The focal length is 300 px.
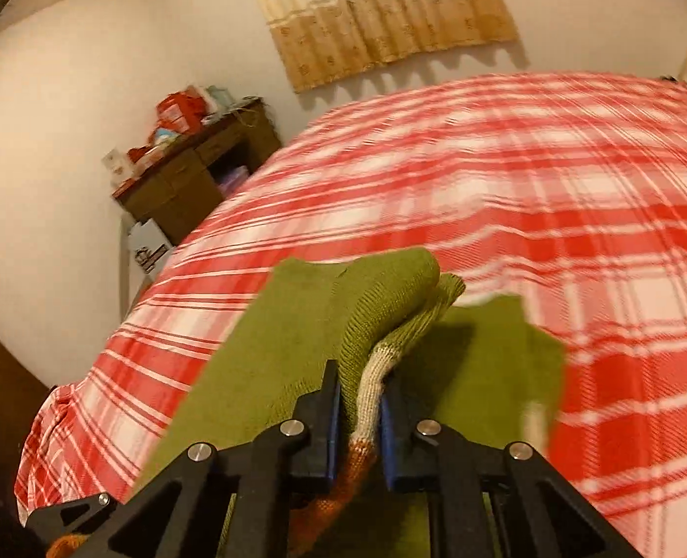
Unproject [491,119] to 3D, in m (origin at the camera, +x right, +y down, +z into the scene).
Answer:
(0.270, -0.301, 0.458)

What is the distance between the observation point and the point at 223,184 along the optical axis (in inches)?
69.89

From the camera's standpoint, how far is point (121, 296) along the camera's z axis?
5.090 ft

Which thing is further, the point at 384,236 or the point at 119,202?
the point at 119,202

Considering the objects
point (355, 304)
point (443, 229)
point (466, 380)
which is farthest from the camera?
point (443, 229)

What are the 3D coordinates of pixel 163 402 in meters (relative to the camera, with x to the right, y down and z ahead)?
(-0.192, 0.128, 0.260)

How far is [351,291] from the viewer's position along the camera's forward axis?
0.471 feet

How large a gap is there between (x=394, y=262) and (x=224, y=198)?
5.865ft

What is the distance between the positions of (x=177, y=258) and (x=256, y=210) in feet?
0.623

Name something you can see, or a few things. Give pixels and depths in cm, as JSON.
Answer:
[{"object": "sweater", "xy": [274, 345], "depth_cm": 21.0}, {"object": "wooden dresser", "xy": [190, 178], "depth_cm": 148.6}]

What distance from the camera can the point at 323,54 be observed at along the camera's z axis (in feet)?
5.149

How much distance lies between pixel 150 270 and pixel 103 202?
1.882 feet

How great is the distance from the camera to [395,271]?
0.141 m

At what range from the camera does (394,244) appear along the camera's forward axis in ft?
0.967

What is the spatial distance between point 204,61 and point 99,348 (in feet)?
7.370

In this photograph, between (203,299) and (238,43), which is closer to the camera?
(203,299)

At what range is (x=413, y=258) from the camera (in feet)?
0.481

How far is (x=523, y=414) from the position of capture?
128 millimetres
